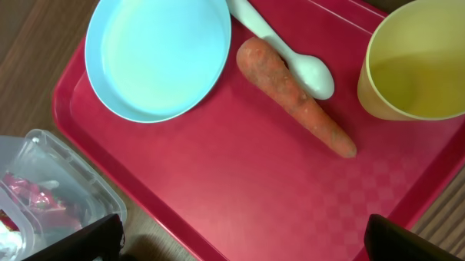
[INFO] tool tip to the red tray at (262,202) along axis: 13cm
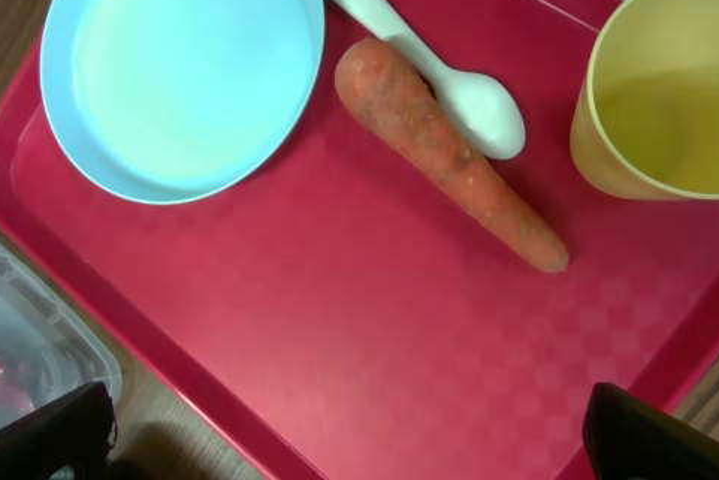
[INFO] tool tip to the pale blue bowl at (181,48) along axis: 24cm
